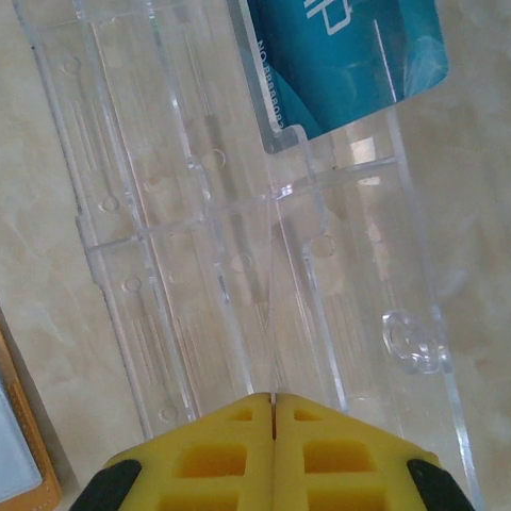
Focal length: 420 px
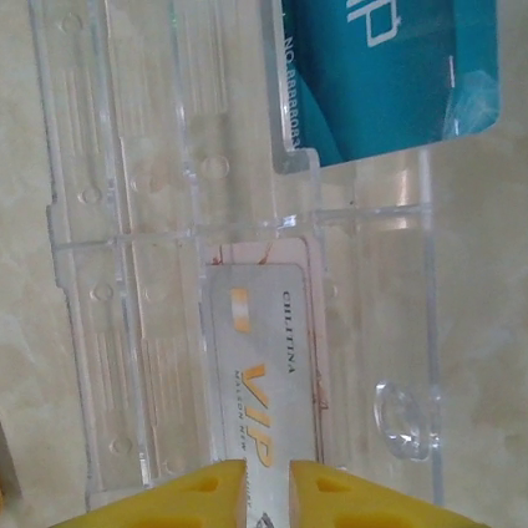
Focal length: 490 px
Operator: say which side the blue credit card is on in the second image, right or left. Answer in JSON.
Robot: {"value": "right"}
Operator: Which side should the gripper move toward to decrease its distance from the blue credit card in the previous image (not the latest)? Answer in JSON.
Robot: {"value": "right"}
